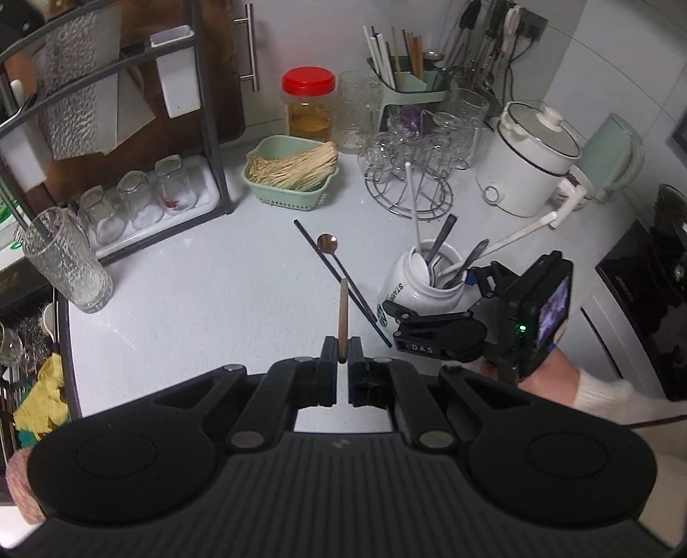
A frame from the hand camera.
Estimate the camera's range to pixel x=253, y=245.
474mm.
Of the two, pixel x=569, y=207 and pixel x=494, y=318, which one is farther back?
Pixel x=569, y=207.
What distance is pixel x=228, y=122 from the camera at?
455mm.
